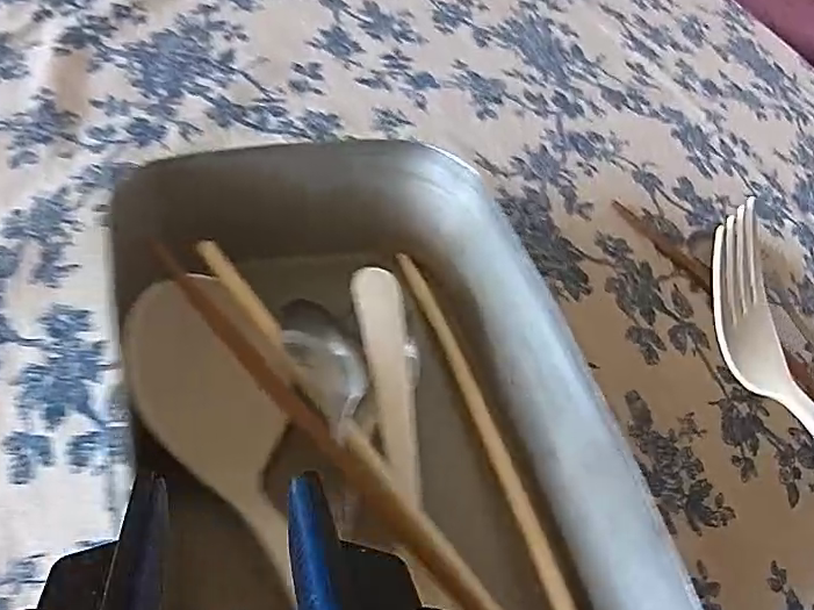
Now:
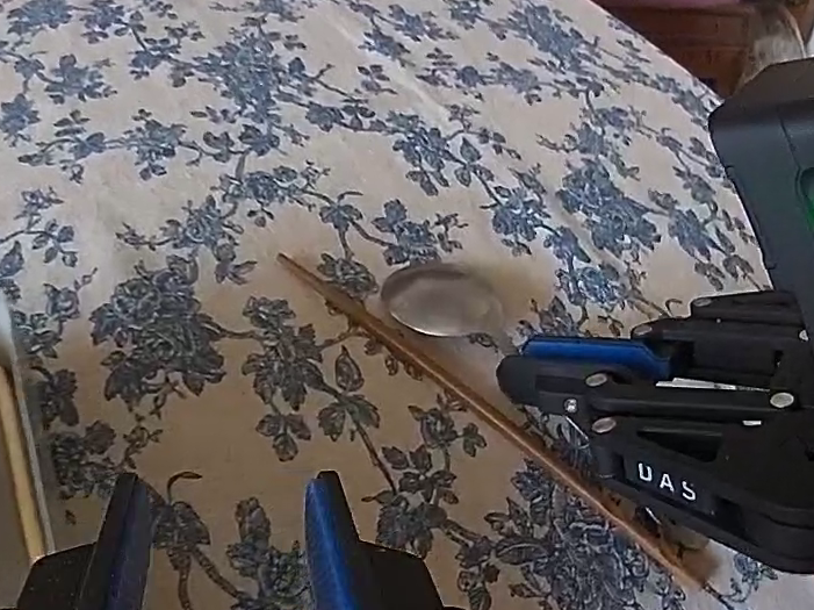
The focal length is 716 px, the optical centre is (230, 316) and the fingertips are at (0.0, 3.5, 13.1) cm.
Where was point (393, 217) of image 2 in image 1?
[685, 190]
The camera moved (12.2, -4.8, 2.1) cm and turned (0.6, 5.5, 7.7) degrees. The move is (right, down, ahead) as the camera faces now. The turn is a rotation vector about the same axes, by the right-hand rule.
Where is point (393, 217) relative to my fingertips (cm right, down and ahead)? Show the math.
Same point in image 1: (685, 190)
Lens distortion: too large to triangulate
Depth ≈ 31.6 cm
Right of the camera ≈ 7.4 cm
Down from the camera ≈ -4.5 cm
From the fingertips = (right, down, depth) - fingertips = (7.4, -4.5, 31.6) - (0.0, 3.5, 13.1) = (7.4, -8.0, 18.5) cm
Between the fingers? no
